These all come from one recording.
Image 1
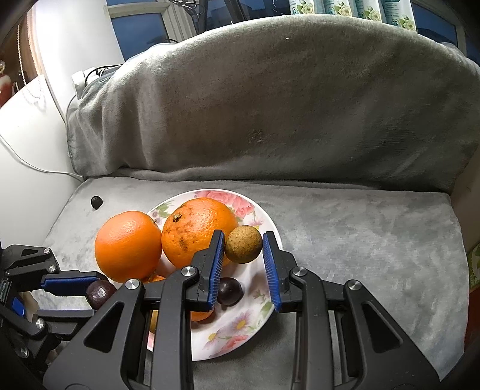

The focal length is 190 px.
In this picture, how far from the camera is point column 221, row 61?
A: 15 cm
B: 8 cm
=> A
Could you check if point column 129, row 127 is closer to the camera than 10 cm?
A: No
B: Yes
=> A
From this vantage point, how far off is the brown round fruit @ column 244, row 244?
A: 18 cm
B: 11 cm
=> B
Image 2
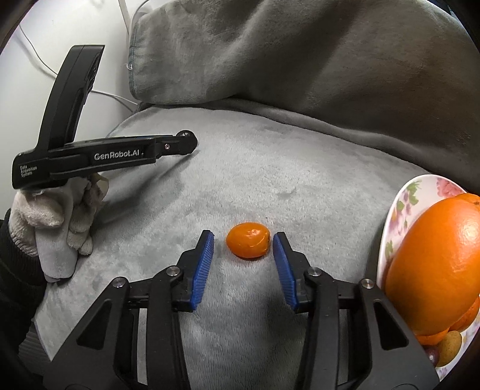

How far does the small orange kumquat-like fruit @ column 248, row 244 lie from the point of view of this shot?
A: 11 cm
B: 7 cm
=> A
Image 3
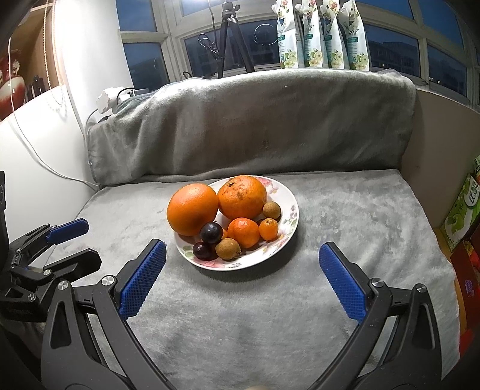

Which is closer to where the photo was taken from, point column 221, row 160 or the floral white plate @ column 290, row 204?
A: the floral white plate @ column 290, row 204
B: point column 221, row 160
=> A
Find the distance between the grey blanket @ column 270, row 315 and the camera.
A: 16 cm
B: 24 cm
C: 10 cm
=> A
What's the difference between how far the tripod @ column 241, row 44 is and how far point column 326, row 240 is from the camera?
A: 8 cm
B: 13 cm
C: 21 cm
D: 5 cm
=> A
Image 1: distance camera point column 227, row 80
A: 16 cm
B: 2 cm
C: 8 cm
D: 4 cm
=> A
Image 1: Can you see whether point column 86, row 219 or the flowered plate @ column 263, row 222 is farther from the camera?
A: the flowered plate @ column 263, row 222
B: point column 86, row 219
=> B
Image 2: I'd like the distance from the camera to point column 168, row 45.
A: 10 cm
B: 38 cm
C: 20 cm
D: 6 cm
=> C
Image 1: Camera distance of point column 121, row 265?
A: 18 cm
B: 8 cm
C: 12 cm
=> C
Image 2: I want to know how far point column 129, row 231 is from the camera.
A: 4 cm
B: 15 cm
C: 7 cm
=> B
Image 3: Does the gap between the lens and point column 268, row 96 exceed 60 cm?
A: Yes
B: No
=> B
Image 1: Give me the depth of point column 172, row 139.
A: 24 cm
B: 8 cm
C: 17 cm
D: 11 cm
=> A
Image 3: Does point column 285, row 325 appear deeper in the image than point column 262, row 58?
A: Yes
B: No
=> B
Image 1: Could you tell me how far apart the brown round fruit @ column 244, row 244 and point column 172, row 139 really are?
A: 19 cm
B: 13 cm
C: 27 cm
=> A
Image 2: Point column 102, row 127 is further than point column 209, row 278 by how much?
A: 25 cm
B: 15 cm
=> B
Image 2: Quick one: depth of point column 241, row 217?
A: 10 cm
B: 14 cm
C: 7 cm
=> B
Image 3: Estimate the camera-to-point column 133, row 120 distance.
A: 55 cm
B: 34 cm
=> B
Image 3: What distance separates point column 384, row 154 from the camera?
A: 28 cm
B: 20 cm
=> A
